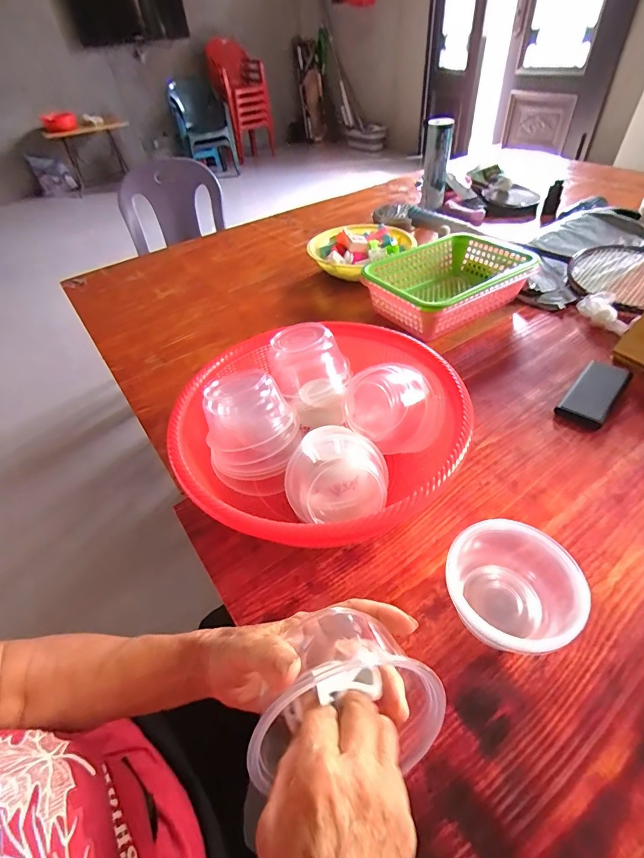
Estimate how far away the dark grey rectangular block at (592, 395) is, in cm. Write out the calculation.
Edge pixels: (611, 364), (575, 424)
Real size ≈ 10.5 cm
Apparent size = √((611 - 575)² + (424 - 364)²) = 70 px
Focal length ≈ 400 px
Distance = focal length · real size / apparent size = 400 · 10.5 / 70 = 60.0 cm
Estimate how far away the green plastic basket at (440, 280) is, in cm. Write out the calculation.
Edge pixels: (377, 313), (526, 249)
Real size ≈ 32.6 cm
Apparent size = √((526 - 377)² + (313 - 249)²) = 162 px
Distance = focal length · real size / apparent size = 400 · 32.6 / 162 = 80.5 cm
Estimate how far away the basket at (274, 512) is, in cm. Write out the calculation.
Edge pixels: (167, 434), (472, 434)
Real size ≈ 38.5 cm
Apparent size = 472 - 167 = 305 px
Distance = focal length · real size / apparent size = 400 · 38.5 / 305 = 50.5 cm
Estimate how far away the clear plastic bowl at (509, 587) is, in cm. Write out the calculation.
Edge pixels: (446, 586), (589, 587)
Real size ≈ 13.6 cm
Apparent size = √((589 - 446)² + (587 - 586)²) = 143 px
Distance = focal length · real size / apparent size = 400 · 13.6 / 143 = 38.0 cm
